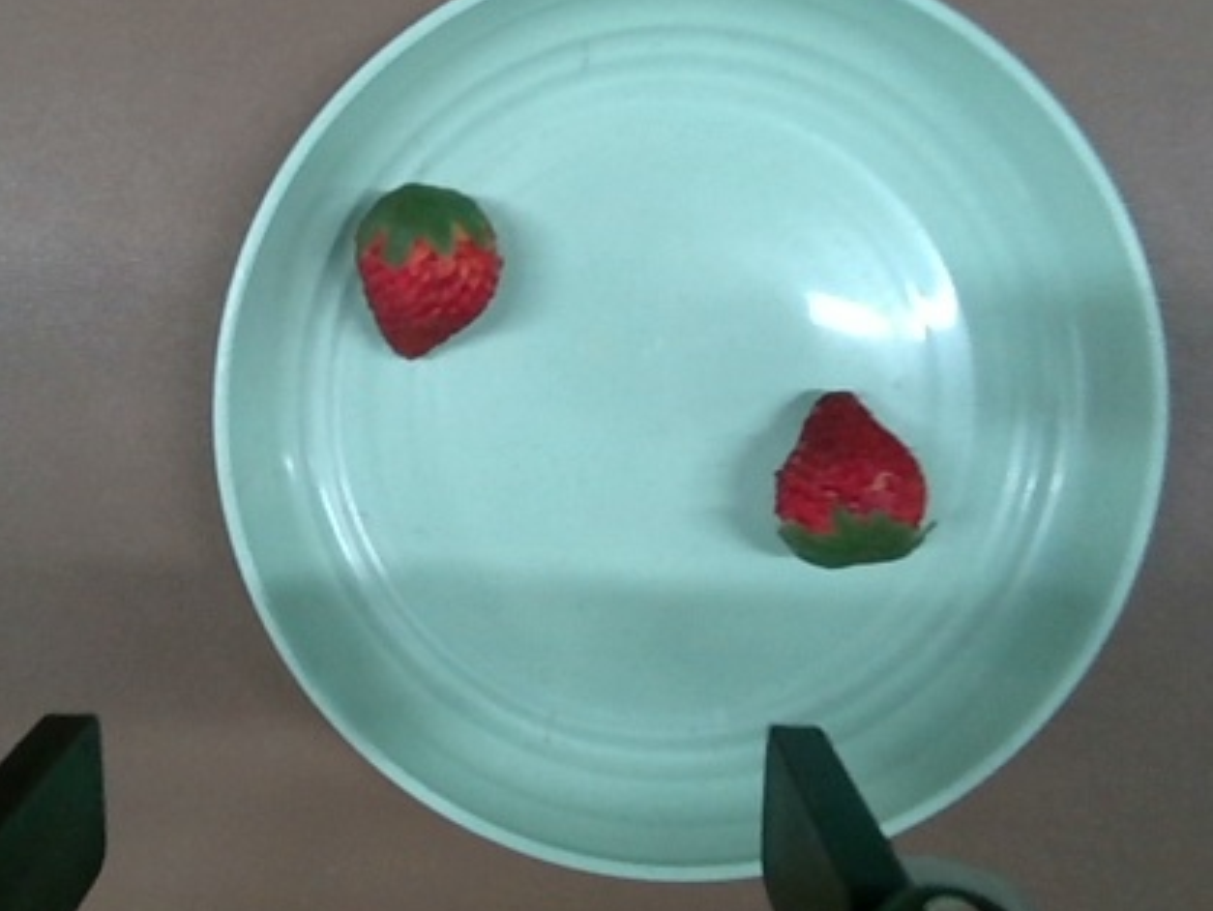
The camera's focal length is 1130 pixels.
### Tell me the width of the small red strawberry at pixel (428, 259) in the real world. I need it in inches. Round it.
1

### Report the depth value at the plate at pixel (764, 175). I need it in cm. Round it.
25

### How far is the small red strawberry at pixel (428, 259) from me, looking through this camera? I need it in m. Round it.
0.23

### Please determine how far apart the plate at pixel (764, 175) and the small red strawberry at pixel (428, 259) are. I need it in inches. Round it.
3

